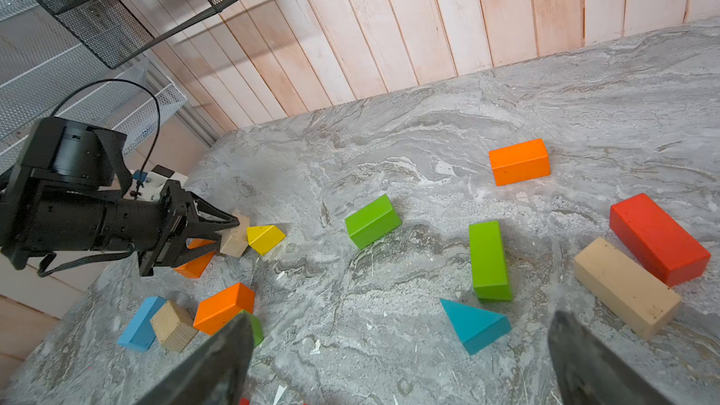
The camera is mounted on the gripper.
Please work out how wide the tan block at (641, 300) is. Tell me briefly. Answer: About 3.7 cm, judging by the image.
gripper aperture needed for the green brick at (490, 281)? Tell me briefly. Answer: About 3.0 cm.
In terms of depth, which comes first from the camera: the green brick at (490, 281) or the tan block at (641, 300)? Answer in a sentence. Answer: The tan block sits closer.
